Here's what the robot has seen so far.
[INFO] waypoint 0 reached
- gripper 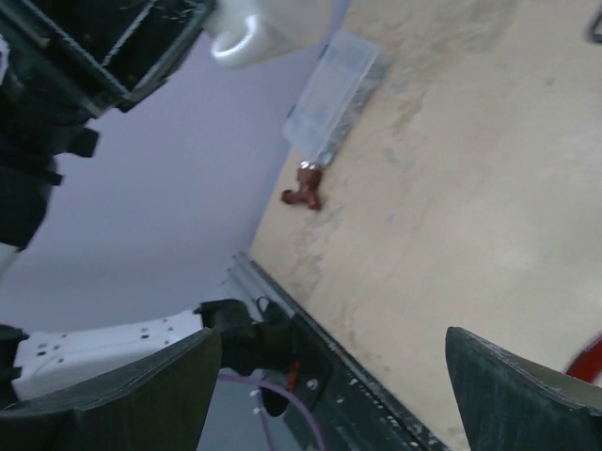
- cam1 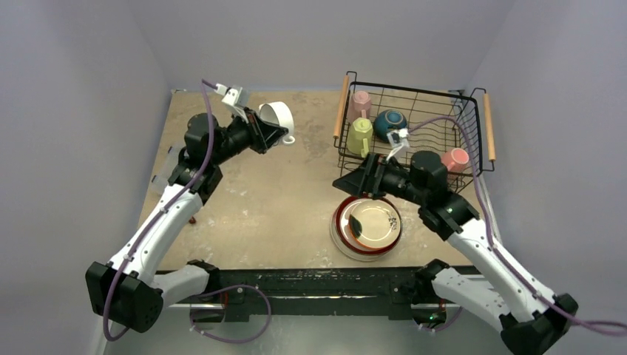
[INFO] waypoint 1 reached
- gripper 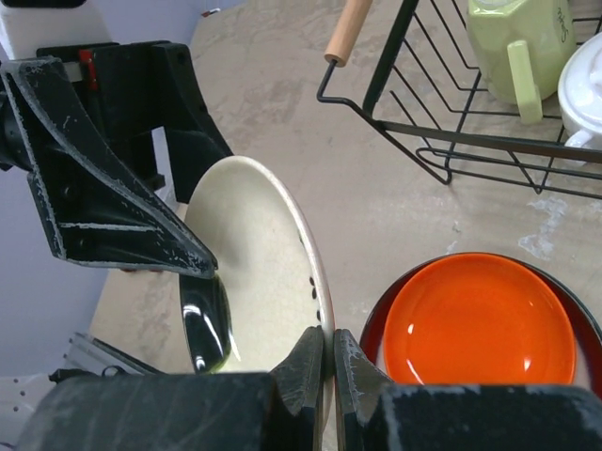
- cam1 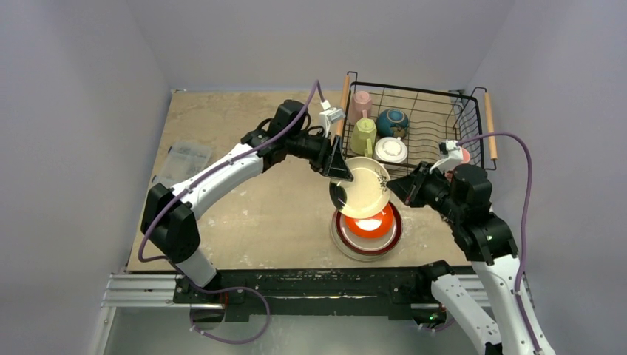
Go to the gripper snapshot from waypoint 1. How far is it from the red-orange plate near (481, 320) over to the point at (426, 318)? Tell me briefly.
48 mm or so.
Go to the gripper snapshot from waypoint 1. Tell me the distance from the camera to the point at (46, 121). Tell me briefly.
184 mm or so.
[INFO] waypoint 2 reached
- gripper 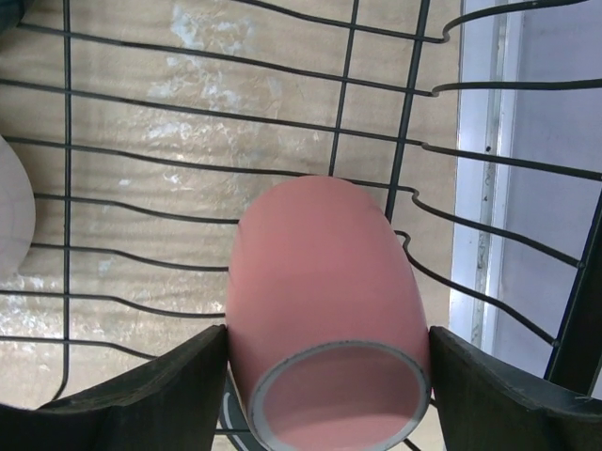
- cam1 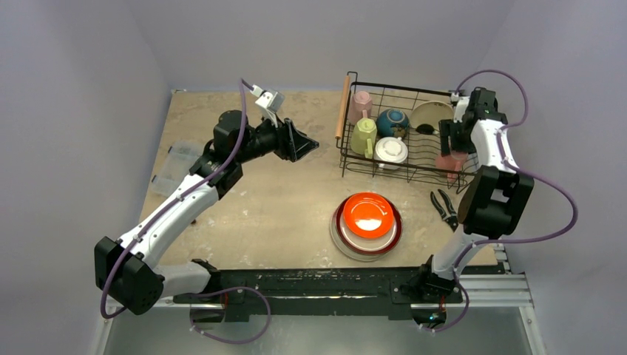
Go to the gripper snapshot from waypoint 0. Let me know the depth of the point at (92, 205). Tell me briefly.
About 711 mm from the camera.
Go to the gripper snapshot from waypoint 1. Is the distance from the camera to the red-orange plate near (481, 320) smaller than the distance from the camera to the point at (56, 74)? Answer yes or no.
No.
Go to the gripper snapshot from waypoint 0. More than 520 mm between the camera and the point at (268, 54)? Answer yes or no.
No.
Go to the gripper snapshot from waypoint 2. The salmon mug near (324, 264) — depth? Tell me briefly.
Looks like 138 mm.
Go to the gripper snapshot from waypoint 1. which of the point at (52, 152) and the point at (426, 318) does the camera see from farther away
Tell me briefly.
The point at (426, 318).
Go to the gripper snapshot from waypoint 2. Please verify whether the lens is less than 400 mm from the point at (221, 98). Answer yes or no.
Yes.
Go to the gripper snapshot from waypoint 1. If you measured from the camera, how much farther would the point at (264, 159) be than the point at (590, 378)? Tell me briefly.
368 mm.
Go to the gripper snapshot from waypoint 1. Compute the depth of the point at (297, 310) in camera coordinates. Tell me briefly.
Depth: 186 mm.
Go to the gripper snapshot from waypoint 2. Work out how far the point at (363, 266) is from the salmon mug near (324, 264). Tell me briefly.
Just about 13 mm.
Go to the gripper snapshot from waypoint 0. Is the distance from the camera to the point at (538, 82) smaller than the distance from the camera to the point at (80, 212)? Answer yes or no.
Yes.
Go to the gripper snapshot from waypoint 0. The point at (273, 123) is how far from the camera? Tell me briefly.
Around 795 mm.
